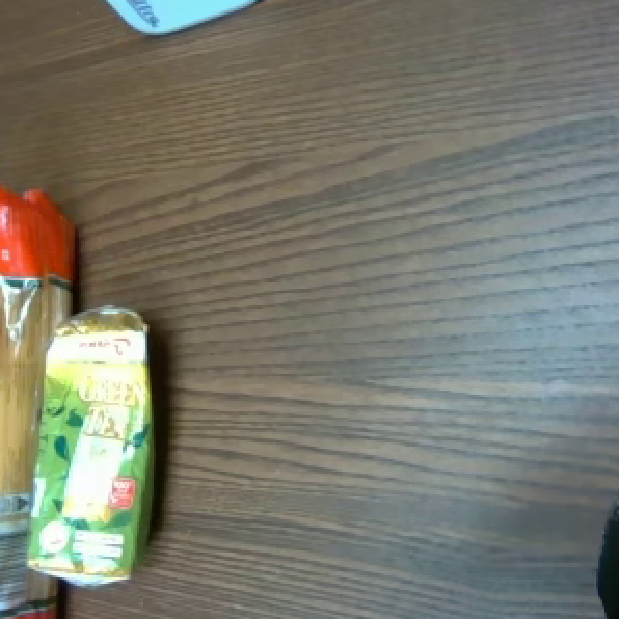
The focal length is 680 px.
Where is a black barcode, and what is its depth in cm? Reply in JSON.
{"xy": [1, 588], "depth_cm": 35.1}
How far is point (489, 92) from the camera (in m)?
0.328
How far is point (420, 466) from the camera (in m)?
0.317
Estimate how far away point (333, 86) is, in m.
0.365
